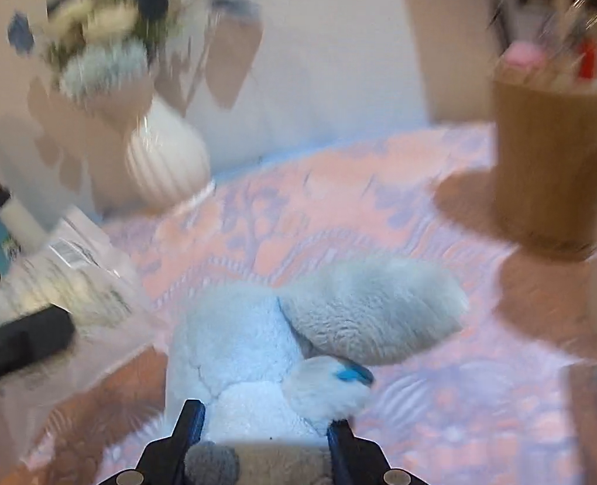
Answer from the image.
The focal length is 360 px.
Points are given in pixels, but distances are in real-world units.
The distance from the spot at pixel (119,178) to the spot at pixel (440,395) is 0.502 m.
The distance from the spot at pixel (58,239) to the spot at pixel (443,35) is 0.432 m.
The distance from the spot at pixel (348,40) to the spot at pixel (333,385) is 0.395 m.
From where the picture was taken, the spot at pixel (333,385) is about 0.094 m away.
